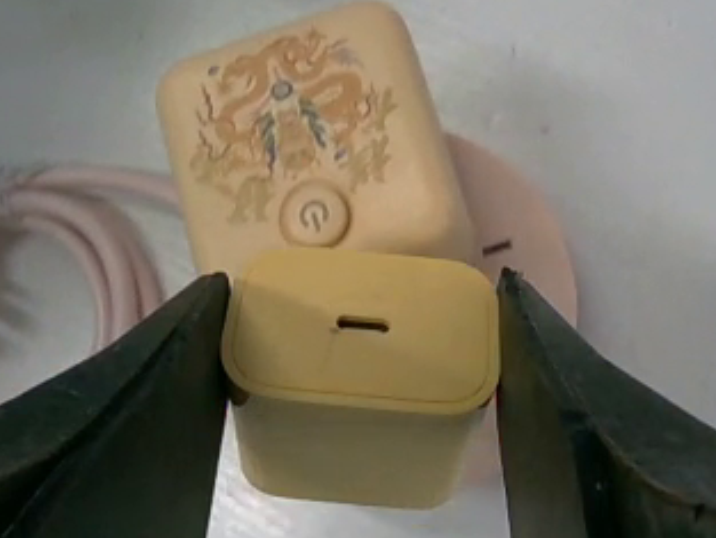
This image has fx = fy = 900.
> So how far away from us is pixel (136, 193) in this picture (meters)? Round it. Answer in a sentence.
Measured from the camera, pixel (136, 193) is 0.28 m away.
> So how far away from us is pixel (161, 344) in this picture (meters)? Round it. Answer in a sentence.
Measured from the camera, pixel (161, 344) is 0.11 m away.
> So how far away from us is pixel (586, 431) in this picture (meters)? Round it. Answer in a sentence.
Measured from the camera, pixel (586, 431) is 0.09 m away.
